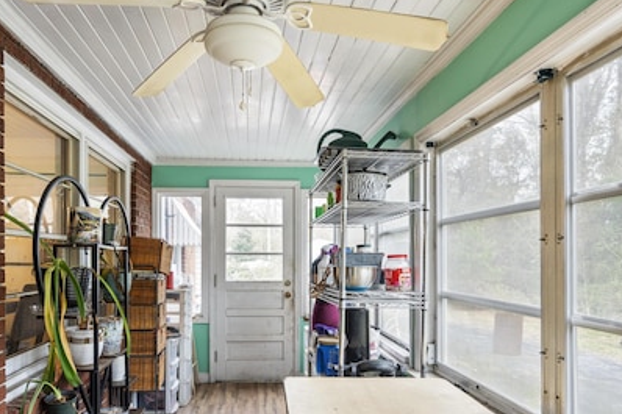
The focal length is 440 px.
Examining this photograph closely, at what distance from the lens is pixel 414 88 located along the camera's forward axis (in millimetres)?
2702

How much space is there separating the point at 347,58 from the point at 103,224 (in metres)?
1.54

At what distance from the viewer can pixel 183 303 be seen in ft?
12.1

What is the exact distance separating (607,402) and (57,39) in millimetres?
2605

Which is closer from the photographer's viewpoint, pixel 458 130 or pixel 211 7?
pixel 211 7

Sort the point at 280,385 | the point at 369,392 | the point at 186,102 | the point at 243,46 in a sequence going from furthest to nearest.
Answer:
the point at 280,385
the point at 186,102
the point at 369,392
the point at 243,46

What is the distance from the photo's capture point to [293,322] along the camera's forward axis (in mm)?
4604

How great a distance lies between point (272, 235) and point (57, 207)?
2.48m

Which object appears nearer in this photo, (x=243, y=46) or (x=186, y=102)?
(x=243, y=46)

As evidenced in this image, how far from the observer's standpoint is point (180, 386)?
12.0 feet

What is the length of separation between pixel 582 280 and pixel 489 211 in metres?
0.62

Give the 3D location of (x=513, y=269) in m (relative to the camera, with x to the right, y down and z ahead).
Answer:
(0.82, 0.27, 1.89)

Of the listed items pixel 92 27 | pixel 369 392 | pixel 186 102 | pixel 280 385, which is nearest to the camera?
pixel 369 392

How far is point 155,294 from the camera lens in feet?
9.61

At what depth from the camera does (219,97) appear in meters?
2.88

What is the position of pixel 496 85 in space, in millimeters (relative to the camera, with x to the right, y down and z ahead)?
(725, -473, 1891)

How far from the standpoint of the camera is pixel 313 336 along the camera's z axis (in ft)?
10.2

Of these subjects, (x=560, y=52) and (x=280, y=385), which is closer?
(x=560, y=52)

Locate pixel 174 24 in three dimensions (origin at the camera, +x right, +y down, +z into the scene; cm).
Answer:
(-60, -78, 196)

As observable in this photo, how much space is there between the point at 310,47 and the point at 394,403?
1630mm

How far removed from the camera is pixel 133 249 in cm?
303

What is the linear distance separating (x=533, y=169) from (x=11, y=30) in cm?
222

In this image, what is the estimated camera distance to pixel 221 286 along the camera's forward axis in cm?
455
